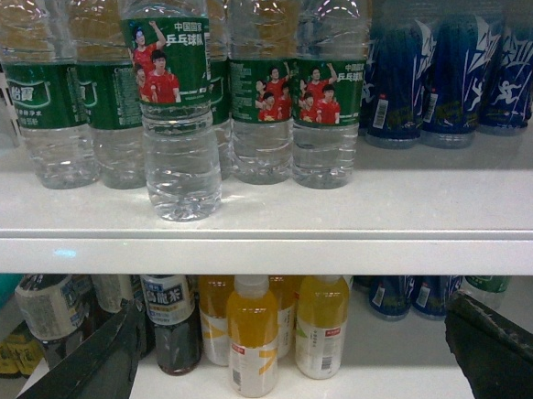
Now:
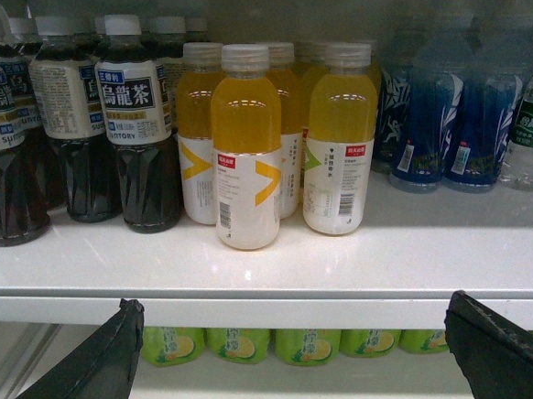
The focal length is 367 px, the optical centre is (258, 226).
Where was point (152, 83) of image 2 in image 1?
[182, 286]
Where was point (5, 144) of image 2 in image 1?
[74, 327]
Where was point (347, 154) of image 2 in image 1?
[326, 335]
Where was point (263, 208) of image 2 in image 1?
[265, 374]
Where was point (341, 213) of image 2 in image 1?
[323, 368]
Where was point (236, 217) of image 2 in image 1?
[245, 381]
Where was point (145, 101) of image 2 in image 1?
[177, 298]
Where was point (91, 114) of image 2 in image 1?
[134, 294]
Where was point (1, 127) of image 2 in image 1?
[72, 317]
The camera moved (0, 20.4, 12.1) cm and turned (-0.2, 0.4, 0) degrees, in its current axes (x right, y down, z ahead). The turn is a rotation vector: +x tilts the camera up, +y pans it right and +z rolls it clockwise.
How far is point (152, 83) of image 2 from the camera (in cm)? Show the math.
In image 1: (182, 286)
Lens distortion: small
Corrected for the turn = (182, 286) rotated by (0.2, -0.4, 0) degrees = (179, 285)
Shift in y = 285 - 83 = 202 px
Pixels from centre = 285 - 226 = 59 px
Depth = (focal length * move down - pixels from centre * move ahead) / shift = (367 * 20.4 - 59 * 12.1) / 202 = (7486.8 - 713.9) / 202 = 6772.9 / 202 = 33.5 cm
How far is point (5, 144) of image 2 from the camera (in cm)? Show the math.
In image 1: (74, 327)
Lens distortion: small
Corrected for the turn = (74, 327) rotated by (0.2, -0.4, 0) degrees = (71, 326)
Shift in y = 326 - 144 = 182 px
Pixels from centre = 326 - 226 = 100 px
Depth = (focal length * move down - pixels from centre * move ahead) / shift = (367 * 20.4 - 100 * 12.1) / 182 = (7486.8 - 1210) / 182 = 6276.8 / 182 = 34.5 cm
